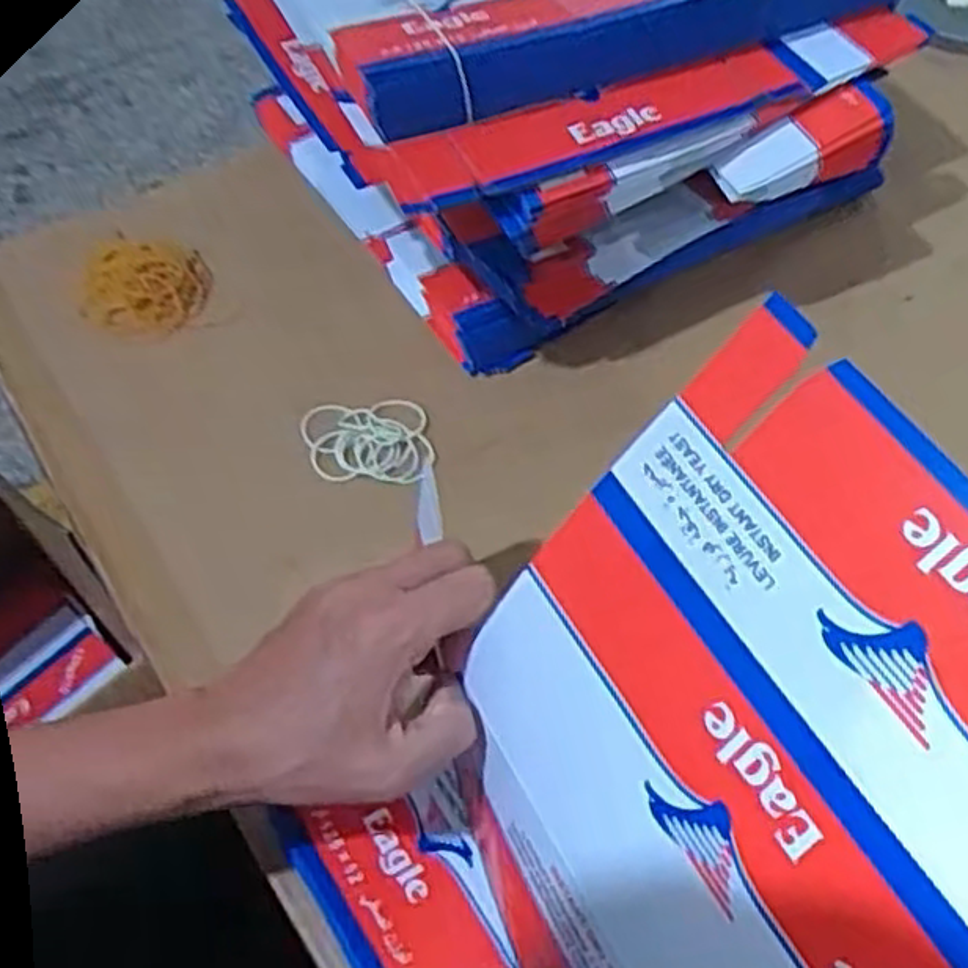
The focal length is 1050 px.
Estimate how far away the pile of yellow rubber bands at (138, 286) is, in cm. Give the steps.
Opposite edges: (79, 286), (212, 286)
True size ≈ 8.7 cm
Apparent size = 212 - 79 = 133 px
Depth = focal length * true size / apparent size = 1050 * 8.7 / 133 = 68.7 cm
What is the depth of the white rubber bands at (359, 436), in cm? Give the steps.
Opposite edges: (306, 449), (430, 440)
True size ≈ 7.5 cm
Apparent size = sqrt((430 - 306)^2 + (449 - 440)^2) = 124 px
Depth = focal length * true size / apparent size = 1050 * 7.5 / 124 = 63.5 cm
